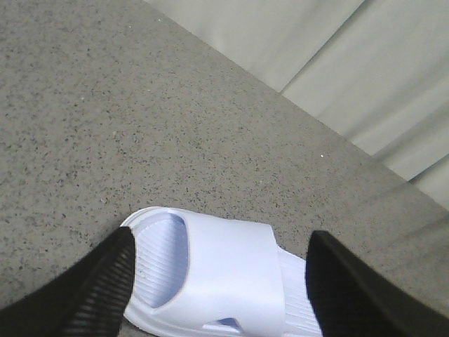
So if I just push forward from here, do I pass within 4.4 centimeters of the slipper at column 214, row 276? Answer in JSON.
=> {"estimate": false}
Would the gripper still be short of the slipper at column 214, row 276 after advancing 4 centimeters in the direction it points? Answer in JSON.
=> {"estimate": true}
